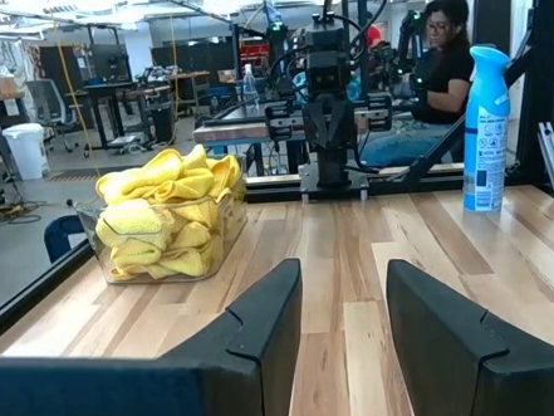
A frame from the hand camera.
Tell me the distance between the camera and the surface at (298, 215). A rough figure will do. 69 cm
Work out how far the surface at (54, 185) is from the surface at (440, 258). A rough figure will do. 452 cm
The surface at (548, 62) — depth? A rough figure will do. 63 cm
Guess how far the surface at (440, 258) is from the lens. A rough figure will do. 50 cm
Distance of the surface at (49, 390) from camera < 8 cm? (Y/N) Y
Depth difference? the surface at (54, 185) vs. the surface at (368, 255). A rough figure will do. 376 cm
The surface at (406, 304) — depth? A rough figure will do. 9 cm
